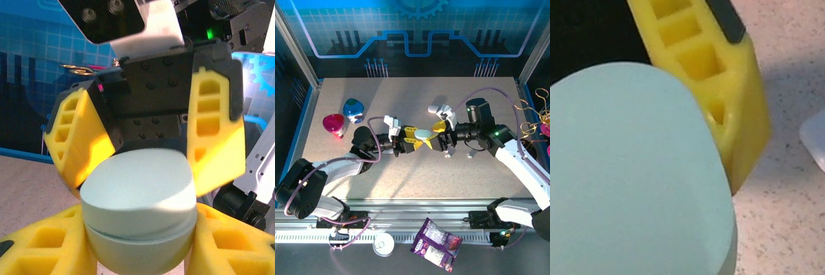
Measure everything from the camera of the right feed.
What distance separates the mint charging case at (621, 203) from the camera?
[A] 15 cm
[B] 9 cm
[B] 9 cm
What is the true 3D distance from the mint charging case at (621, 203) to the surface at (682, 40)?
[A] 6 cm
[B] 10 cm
[A] 6 cm
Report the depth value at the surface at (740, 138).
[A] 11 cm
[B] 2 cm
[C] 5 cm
[A] 11 cm
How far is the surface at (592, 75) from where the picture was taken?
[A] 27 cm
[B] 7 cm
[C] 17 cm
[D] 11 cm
[D] 11 cm
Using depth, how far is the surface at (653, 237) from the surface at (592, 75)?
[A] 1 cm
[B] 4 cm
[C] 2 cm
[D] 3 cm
[B] 4 cm
